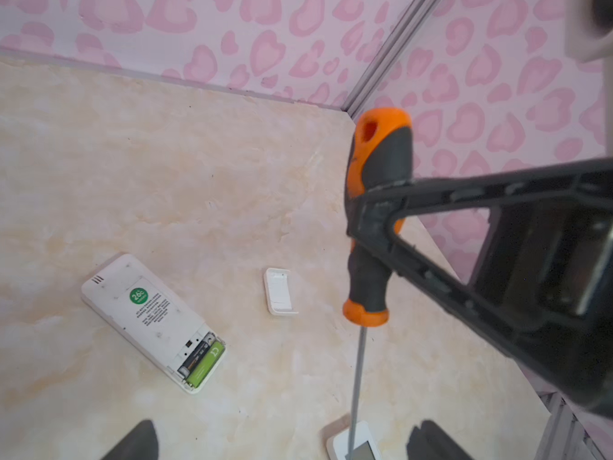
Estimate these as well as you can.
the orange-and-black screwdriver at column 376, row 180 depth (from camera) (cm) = 11.1
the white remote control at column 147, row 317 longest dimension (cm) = 13.0
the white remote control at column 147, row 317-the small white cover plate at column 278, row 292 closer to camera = white remote control
